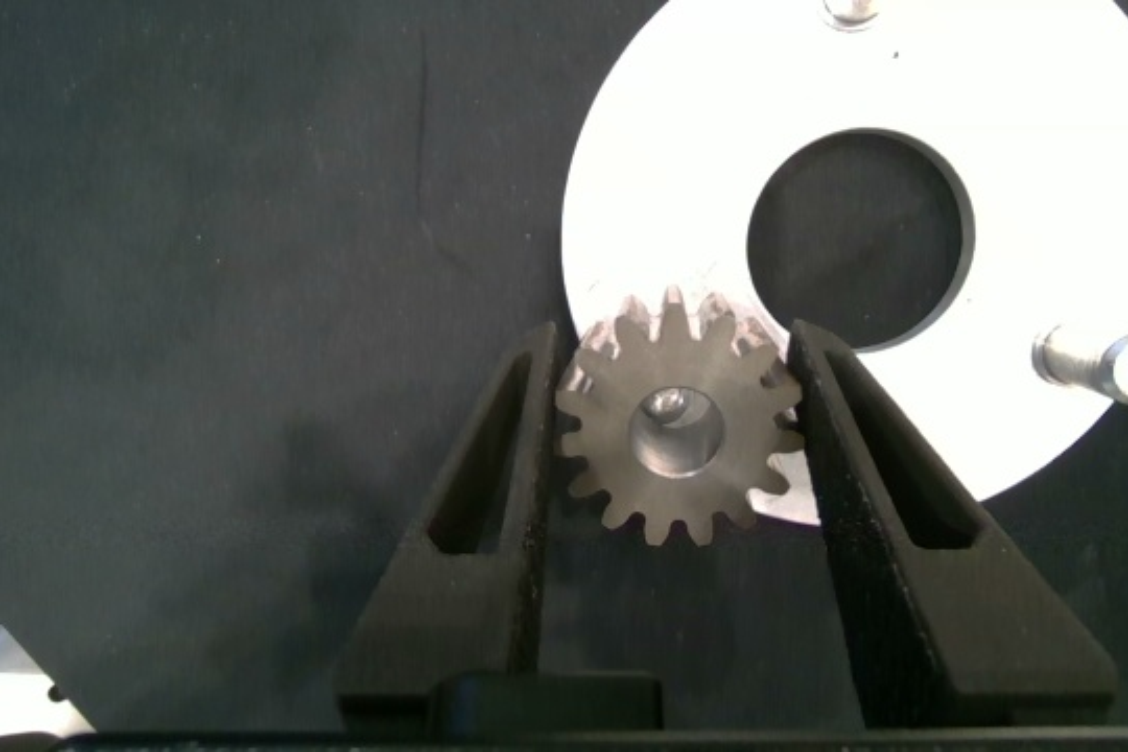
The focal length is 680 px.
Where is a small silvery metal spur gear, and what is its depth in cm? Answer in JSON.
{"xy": [677, 441], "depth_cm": 11.7}
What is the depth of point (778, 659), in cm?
18.1
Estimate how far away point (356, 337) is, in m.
0.178
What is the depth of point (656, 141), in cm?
15.0
